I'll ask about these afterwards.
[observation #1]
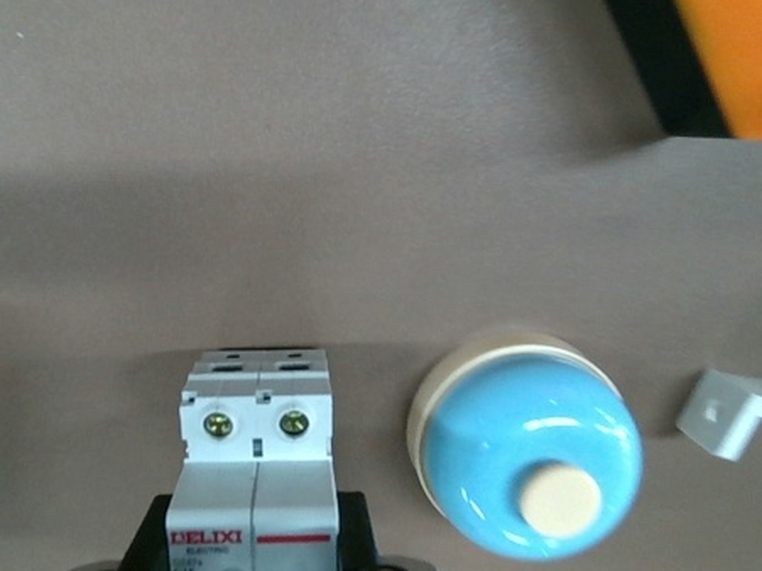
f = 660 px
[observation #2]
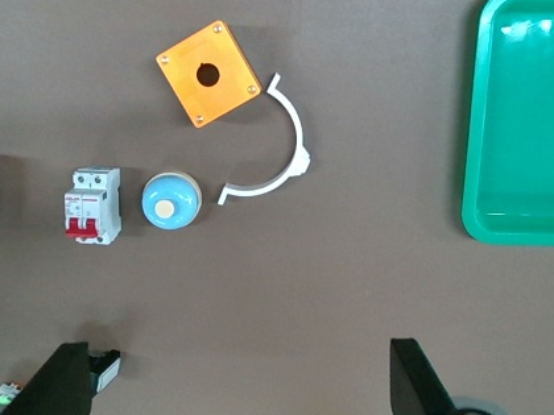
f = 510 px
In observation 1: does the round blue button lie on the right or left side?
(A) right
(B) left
A
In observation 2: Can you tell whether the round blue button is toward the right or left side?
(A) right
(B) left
B
